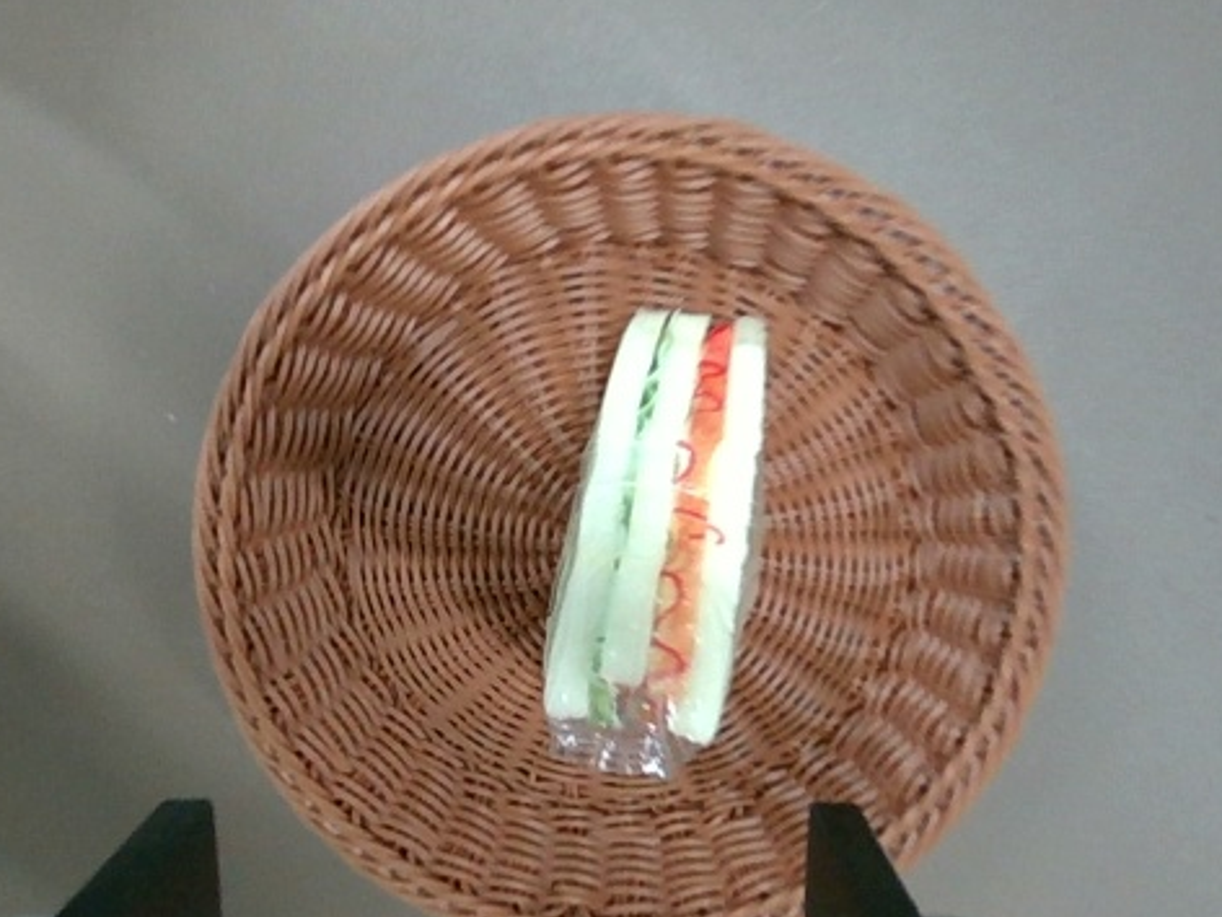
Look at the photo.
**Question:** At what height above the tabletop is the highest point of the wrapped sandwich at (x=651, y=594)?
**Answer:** roughly 13cm

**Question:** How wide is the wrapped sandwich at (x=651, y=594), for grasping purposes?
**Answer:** roughly 5cm

